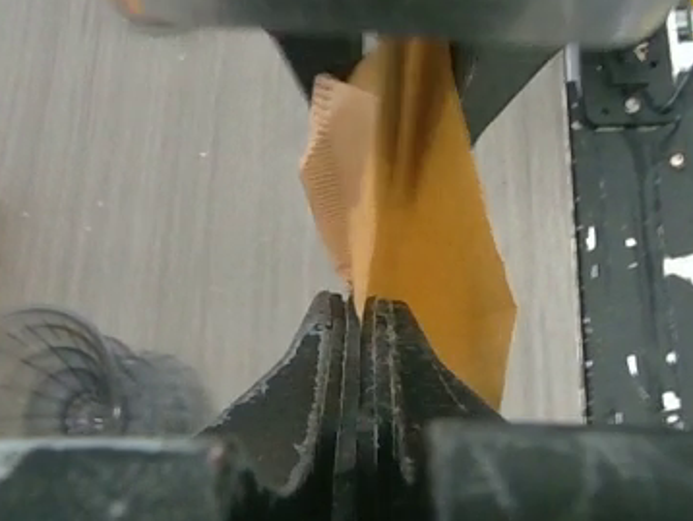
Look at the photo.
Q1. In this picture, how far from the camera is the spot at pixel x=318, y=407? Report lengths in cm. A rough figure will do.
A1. 9

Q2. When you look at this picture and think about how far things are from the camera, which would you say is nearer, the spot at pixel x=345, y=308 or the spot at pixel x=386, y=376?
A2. spot at pixel x=386, y=376

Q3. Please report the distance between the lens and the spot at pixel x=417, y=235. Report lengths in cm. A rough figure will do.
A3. 16

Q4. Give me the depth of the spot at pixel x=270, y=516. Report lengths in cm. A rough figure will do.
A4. 4

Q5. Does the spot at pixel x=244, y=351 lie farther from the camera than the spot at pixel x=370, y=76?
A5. yes

